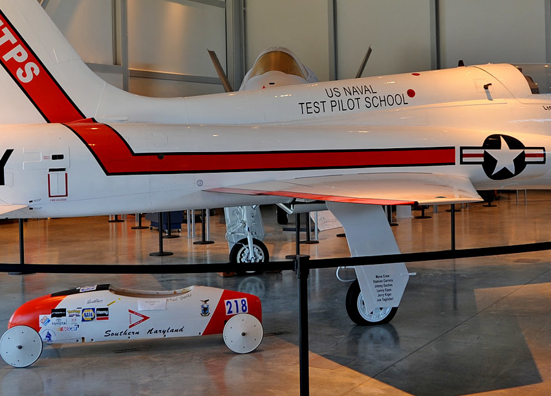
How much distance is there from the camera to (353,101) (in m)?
7.75

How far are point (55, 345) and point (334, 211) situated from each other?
2.50 meters

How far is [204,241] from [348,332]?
6.81m

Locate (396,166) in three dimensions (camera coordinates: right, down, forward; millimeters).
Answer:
(1190, -315, 7373)

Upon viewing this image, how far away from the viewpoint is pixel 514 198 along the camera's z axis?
74.0ft

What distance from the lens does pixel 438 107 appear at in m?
7.84

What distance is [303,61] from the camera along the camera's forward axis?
25.8m

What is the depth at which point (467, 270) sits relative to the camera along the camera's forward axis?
31.9 ft

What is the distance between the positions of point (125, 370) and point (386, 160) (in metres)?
3.24

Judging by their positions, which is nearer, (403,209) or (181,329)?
(181,329)

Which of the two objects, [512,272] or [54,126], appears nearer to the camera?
[54,126]

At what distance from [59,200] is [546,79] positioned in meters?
5.48

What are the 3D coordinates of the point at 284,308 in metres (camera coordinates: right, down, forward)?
(0.09, 1.11, 7.65)

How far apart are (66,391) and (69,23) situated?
16.6m

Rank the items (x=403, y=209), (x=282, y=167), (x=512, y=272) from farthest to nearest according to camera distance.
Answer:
(x=403, y=209)
(x=512, y=272)
(x=282, y=167)

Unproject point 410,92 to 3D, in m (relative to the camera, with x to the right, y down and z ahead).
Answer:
(1.44, -1.12, 7.89)

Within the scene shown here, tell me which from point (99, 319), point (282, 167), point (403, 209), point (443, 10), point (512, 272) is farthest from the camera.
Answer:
point (443, 10)

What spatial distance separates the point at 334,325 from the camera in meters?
6.88

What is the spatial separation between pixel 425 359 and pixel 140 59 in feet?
60.4

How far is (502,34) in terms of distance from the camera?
2295 centimetres

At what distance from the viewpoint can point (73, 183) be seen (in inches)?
249

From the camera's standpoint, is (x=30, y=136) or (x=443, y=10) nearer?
(x=30, y=136)

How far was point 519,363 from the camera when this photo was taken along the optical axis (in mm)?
5510
